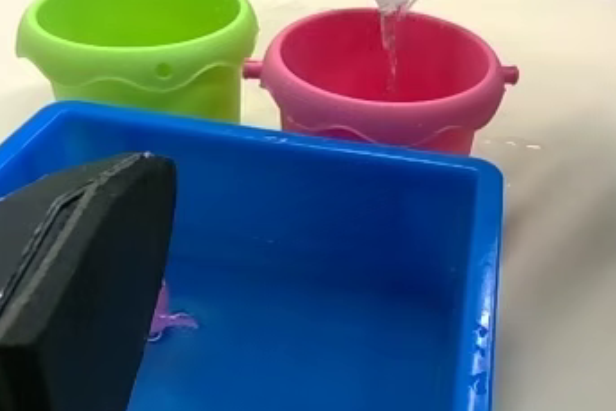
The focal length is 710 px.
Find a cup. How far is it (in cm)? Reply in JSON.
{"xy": [162, 15], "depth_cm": 41.7}
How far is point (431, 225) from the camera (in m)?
0.296
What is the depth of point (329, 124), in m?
0.316
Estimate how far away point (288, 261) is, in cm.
31.5
